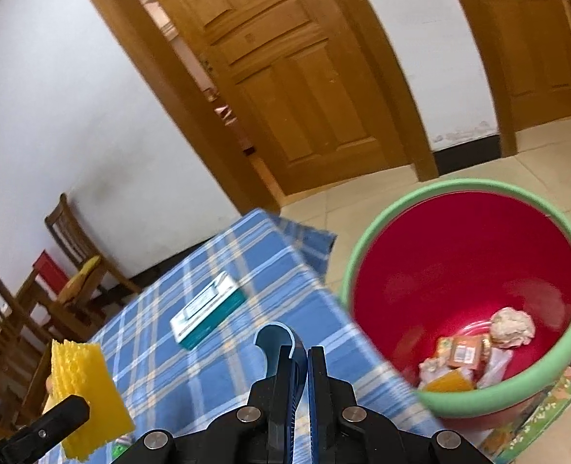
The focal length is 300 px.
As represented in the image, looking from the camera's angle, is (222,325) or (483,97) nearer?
(222,325)

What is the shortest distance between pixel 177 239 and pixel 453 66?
65.63 inches

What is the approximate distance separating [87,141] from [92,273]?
2.558 feet

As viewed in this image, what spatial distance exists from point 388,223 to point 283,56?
130.8cm

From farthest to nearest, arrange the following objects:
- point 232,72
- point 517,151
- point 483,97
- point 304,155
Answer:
point 304,155
point 232,72
point 517,151
point 483,97

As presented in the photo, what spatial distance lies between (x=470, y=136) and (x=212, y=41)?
1334mm

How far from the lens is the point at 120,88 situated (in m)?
1.173

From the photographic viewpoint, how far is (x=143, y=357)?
32.8cm

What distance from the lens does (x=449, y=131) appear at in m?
1.126

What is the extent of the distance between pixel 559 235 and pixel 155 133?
1507mm

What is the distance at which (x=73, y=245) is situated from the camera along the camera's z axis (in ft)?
5.452

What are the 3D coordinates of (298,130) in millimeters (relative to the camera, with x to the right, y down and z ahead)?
(63, -548, 1559)

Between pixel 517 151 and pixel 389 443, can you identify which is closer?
pixel 389 443

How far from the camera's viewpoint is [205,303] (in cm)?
31.1

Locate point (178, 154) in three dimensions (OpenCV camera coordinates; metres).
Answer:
(-0.521, -0.390, 1.377)

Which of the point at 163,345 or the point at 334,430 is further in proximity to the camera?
the point at 163,345

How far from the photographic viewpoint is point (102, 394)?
0.147m

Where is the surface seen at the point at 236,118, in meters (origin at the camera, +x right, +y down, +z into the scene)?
(-0.282, -0.647, 1.614)

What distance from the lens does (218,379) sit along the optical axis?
23.8cm

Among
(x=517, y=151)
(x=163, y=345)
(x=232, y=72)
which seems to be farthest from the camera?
(x=232, y=72)

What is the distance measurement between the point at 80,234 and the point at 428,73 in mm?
2022

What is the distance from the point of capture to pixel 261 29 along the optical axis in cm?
123.0

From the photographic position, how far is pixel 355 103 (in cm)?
135.6
